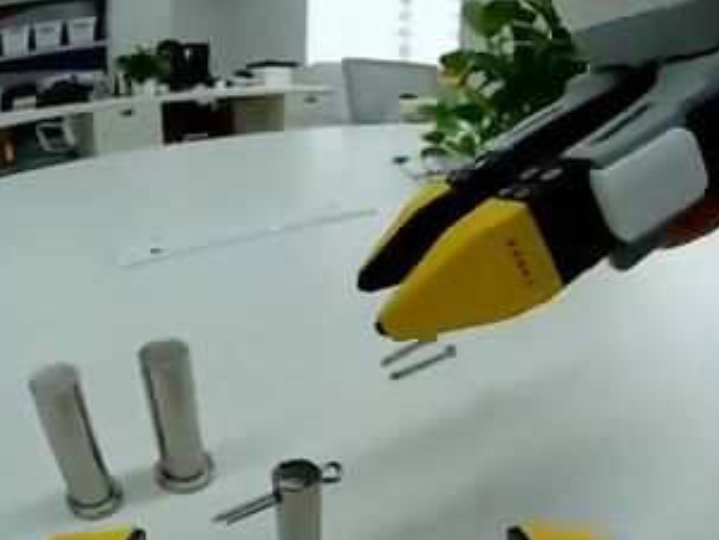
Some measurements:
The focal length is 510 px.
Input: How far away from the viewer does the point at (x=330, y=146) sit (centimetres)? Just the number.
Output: 98.9
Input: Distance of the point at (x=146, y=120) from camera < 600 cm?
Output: Yep.
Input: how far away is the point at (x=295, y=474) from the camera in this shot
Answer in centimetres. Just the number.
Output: 12.7
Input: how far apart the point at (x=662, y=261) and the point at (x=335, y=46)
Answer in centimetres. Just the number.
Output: 404.3
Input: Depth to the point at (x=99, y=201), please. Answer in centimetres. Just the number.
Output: 59.7
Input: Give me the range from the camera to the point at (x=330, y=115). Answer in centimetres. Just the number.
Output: 347.9
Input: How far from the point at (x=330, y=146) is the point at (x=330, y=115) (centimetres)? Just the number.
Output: 263.5
